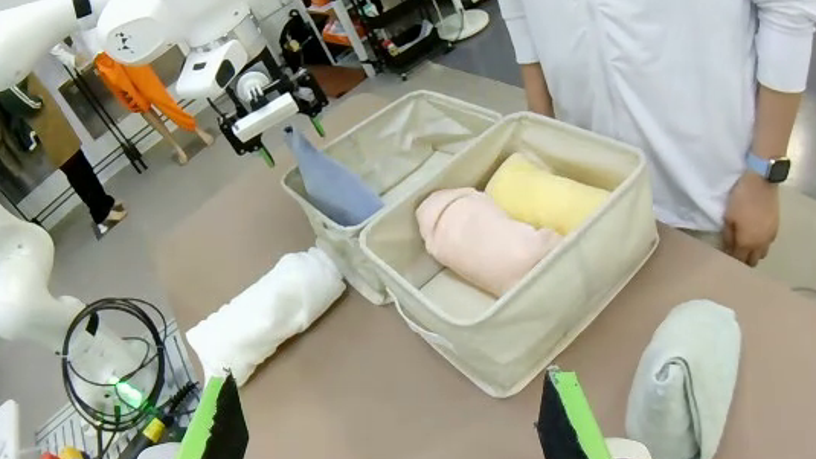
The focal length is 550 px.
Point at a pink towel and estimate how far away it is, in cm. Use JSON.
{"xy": [469, 234], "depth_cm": 64.5}
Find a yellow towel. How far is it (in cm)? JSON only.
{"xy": [540, 199], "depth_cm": 63.8}
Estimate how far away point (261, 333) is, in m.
0.700
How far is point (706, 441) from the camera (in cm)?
39.3
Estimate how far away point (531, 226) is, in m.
0.617
